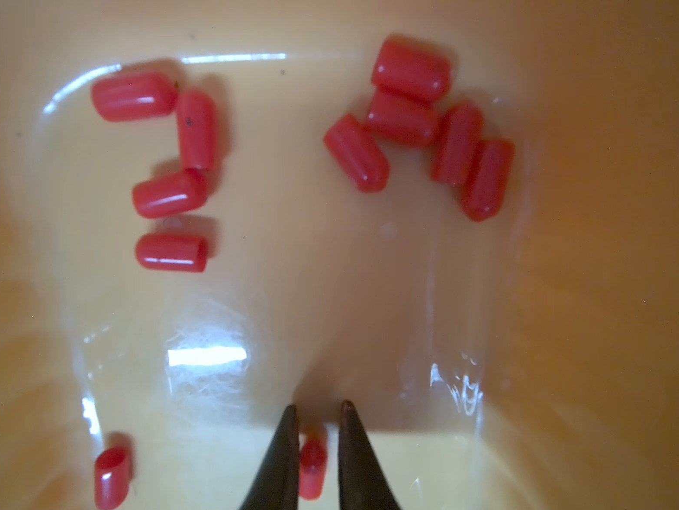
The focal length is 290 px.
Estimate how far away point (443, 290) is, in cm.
8.7
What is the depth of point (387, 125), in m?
0.07
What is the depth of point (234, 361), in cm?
9.3
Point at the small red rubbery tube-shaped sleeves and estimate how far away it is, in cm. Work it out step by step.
Pixel: (405, 116)
Opposite edges: (369, 109), (435, 132)
Size in pixels = √((435 − 369)² + (132 − 109)²) = 70 px
Physical size ≈ 1.7 cm
Distance = focal length × physical size / size in pixels = 290 × 1.7 / 70 = 7.0 cm
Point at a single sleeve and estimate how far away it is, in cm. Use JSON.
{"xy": [312, 468], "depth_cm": 9.7}
